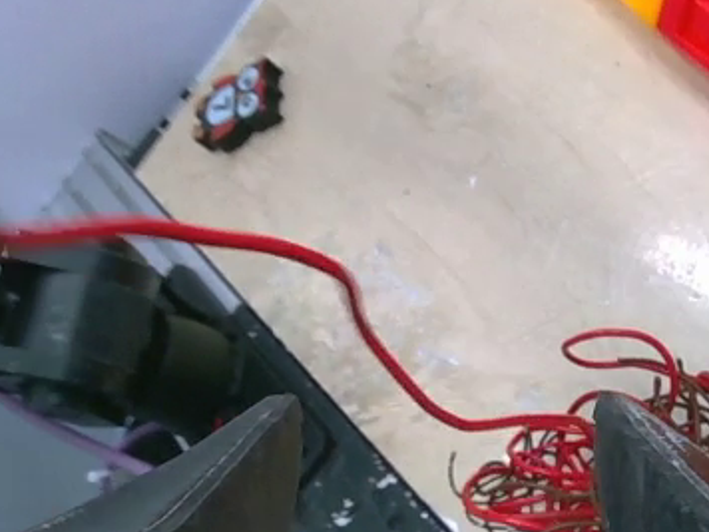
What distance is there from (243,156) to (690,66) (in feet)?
1.013

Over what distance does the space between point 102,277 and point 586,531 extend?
0.248 m

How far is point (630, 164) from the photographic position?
1.235ft

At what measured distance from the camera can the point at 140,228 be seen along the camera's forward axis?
1.338 ft

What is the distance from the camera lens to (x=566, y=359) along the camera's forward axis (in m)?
0.358

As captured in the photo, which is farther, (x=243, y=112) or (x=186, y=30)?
(x=186, y=30)

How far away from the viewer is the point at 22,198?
26.76 inches

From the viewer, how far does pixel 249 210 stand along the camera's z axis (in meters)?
0.542

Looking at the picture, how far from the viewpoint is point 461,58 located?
0.475 metres

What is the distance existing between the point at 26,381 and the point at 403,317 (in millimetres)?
185

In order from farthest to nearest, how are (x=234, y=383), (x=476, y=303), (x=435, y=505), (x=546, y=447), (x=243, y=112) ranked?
(x=243, y=112) → (x=234, y=383) → (x=476, y=303) → (x=435, y=505) → (x=546, y=447)

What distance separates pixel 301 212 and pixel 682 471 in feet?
1.394

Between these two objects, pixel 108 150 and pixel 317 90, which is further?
pixel 108 150

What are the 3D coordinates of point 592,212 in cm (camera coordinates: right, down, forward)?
(11.8, -2.7, 38.0)

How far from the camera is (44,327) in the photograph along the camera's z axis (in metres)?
0.367

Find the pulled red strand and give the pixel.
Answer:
(295, 258)

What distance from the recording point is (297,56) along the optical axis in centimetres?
57.4

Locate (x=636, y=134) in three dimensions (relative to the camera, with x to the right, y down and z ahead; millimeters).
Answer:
(140, -66, 381)
